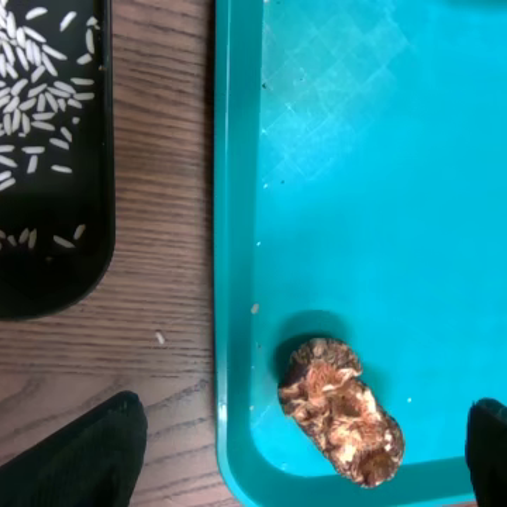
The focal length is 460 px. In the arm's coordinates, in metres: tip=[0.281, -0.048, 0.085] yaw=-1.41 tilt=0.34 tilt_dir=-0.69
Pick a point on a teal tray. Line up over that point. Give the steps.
Teal tray: at (486, 154)
Going straight down, the gripper lands at: (248, 289)
Error right in the picture: about 0.103 m
Error up in the picture: about 0.052 m
Picture right, in the arm's axes = (cos(yaw), sin(yaw)) = (cos(-1.41), sin(-1.41)) = (0.160, -0.987)
Picture up, in the arm's axes = (-sin(yaw), cos(yaw)) = (0.987, 0.160)
Move = error right * picture right + error up * picture up = 0.103 * (0.160, -0.987) + 0.052 * (0.987, 0.160) = (0.068, -0.093) m
Goal = tip + move = (0.281, -0.048) + (0.068, -0.093) = (0.349, -0.141) m
Distance to move = sqrt(0.068^2 + (-0.093)^2) = 0.115 m
Lined up to begin with (within 0.02 m)? 0.115 >= 0.02, so no
